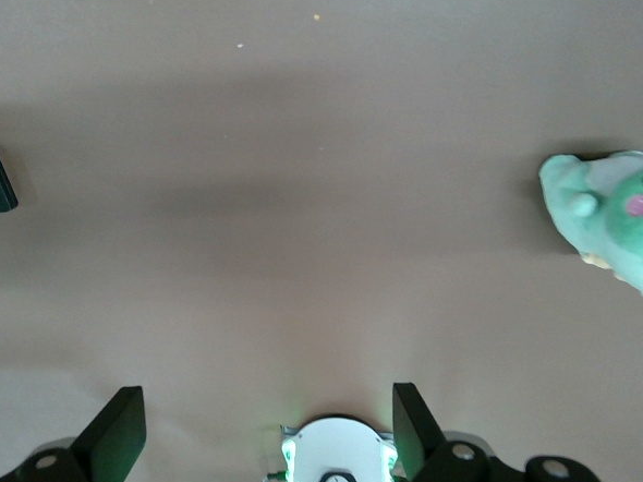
From the tips of the fingers, how far is it to the toy in cm? Reply in plain English.
The toy sits 36.8 cm from the gripper's fingertips.
